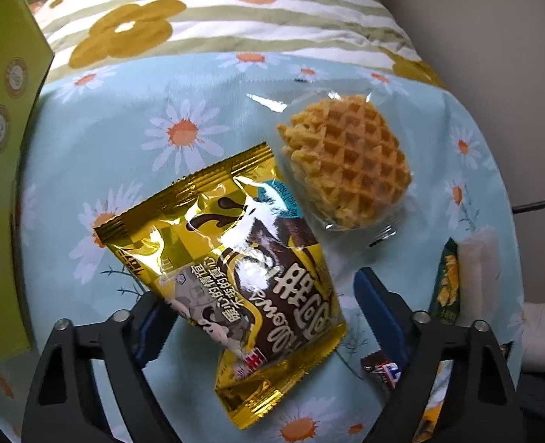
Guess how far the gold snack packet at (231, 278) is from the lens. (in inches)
Approximately 3 inches.
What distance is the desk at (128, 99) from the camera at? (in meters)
Its depth is about 0.14 meters.
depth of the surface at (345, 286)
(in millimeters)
Around 153 millimeters.
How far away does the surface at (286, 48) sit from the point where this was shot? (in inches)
The camera is 17 inches from the surface at (286, 48).
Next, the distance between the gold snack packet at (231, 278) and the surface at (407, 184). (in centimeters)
Roughly 14 centimeters in a straight line.
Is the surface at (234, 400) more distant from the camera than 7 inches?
no
